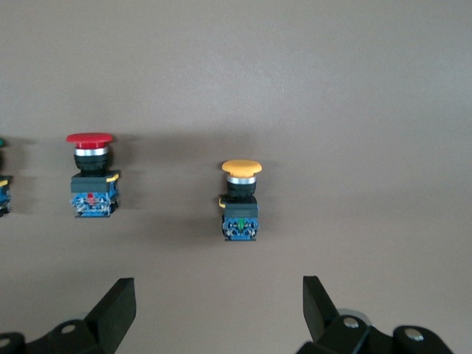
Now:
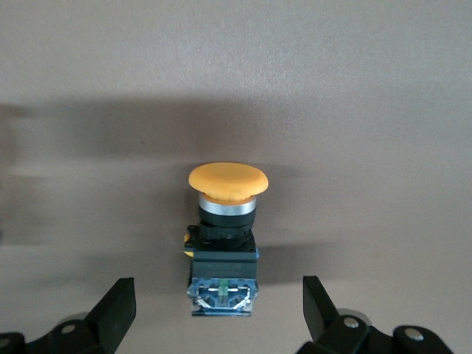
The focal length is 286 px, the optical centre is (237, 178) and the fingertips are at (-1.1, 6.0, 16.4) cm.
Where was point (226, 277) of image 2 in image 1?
[242, 218]
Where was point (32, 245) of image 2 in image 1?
[135, 209]
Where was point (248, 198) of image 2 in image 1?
[252, 175]
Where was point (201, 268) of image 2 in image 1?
[229, 212]
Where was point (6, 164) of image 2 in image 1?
[125, 164]
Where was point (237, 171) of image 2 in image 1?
[246, 162]
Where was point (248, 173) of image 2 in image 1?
[252, 163]
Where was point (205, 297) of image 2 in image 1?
[231, 230]
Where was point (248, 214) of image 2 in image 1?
[252, 183]
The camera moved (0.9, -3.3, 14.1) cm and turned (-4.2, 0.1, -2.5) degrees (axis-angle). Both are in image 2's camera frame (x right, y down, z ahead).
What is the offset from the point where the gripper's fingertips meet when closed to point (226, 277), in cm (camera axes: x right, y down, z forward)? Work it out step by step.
Same point in image 1: (242, 218)
Lens distortion: small
With the camera's turn undone = (242, 218) rotated by (4.2, -0.1, 2.5) degrees = (240, 197)
Parallax in y = 197 - 277 = -80 px
Pixels from centre = 197 - 178 = 19 px
Depth = (focal length * move down - pixels from centre * move ahead) / parallax = (286 * (-3.3) - 19 * 14.1) / (-80) = (-943.8 - 267.9) / (-80) = -1211.7 / (-80) = 15.1 cm
Right of the camera = (x - centre x) * depth / focal length = (226 - 237) * 15.1 / 286 = -0.6 cm
Down from the camera = (y - centre y) * depth / focal length = (277 - 178) * 15.1 / 286 = 5.2 cm
Offset = (right, down, depth) - fingertips = (-0.6, 5.2, 15.1) - (-1.1, 6.0, 16.4) = (0.5, -0.8, -1.3) cm
Would the fingertips close on that exact spot? yes
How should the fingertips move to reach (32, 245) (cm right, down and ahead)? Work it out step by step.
Same point in image 1: (135, 209)
Lens distortion: small
With the camera's turn undone = (135, 209) rotated by (4.2, -0.1, 2.5) degrees = (134, 183)
Parallax in x = 134 - 32 = 102 px
Pixels from centre = 134 - 237 = -103 px
Depth = (focal length * move right - pixels from centre * move ahead) / parallax = (286 * 0.9 - (-103) * 14.1) / 102 = (257.4 - (-1452.3)) / 102 = 1709.7 / 102 = 16.8 cm
Right of the camera: about -12.2 cm
Down from the camera: about 4.0 cm
Offset = (right, down, depth) - fingertips = (-12.2, 4.0, 16.8) - (-1.1, 6.0, 16.4) = (-11.1, -2.0, 0.4) cm
Would the fingertips close on that exact spot? no
